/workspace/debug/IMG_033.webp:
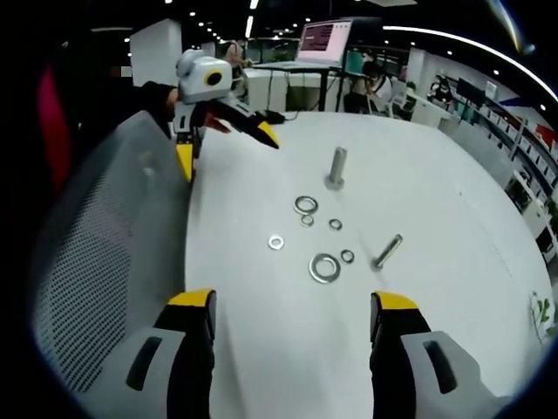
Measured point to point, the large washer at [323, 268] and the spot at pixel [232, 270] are 10.2 centimetres apart.
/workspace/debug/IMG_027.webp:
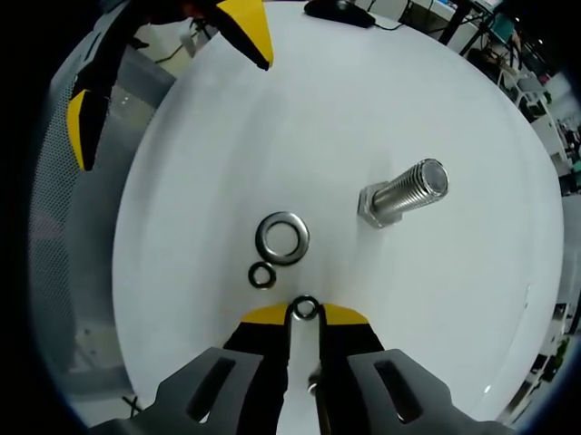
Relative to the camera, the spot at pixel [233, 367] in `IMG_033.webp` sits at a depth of 12.3 centimetres.
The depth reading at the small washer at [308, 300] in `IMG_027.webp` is 12.2 centimetres.
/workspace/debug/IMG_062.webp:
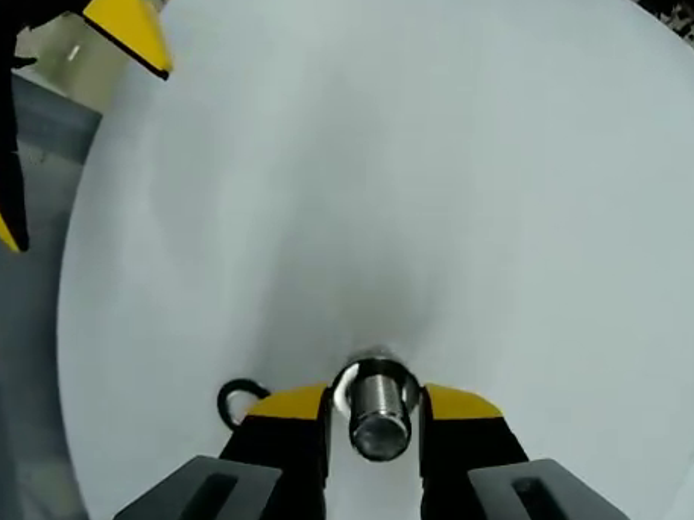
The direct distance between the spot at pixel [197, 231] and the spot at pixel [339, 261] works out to 7.9 centimetres.
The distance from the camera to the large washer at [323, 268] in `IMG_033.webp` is 19.7 centimetres.
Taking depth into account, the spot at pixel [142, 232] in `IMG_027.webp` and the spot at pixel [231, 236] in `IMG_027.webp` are 8.9 centimetres apart.
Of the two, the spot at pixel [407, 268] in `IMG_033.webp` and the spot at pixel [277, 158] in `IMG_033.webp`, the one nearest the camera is the spot at pixel [407, 268] in `IMG_033.webp`.
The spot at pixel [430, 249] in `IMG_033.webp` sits 21.3 centimetres from the camera.
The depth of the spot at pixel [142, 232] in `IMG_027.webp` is 12.9 centimetres.
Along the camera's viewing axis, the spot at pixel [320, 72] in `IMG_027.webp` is 14.6 centimetres out.
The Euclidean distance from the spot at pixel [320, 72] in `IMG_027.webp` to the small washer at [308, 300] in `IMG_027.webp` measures 20.0 centimetres.
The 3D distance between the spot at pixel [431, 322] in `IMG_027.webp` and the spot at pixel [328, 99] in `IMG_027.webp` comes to 21.4 centimetres.
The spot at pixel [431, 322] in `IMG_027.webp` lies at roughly 11.9 centimetres from the camera.
